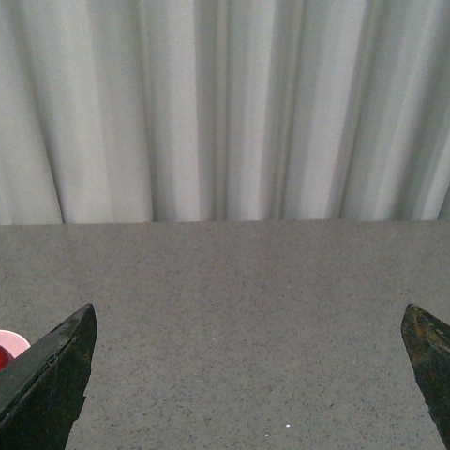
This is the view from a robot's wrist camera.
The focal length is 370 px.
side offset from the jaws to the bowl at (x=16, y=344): left by 8.8 inches
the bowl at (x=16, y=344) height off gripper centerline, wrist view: down by 9.7 inches
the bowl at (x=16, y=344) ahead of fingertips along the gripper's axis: 8.5 inches
